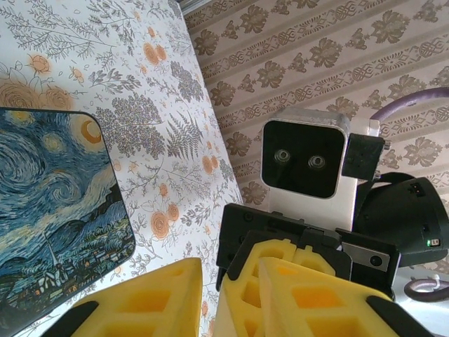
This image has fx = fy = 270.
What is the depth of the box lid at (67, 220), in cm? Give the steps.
Actual size ≈ 13.5 cm
Endpoints: (67, 111), (67, 300)
Size in pixels = 300 − 111 = 189 px
Depth = focal length × actual size ÷ size in pixels = 270 × 13.5 ÷ 189 = 19.3 cm
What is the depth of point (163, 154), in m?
0.45
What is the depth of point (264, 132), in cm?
14.4
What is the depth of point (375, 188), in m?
0.22
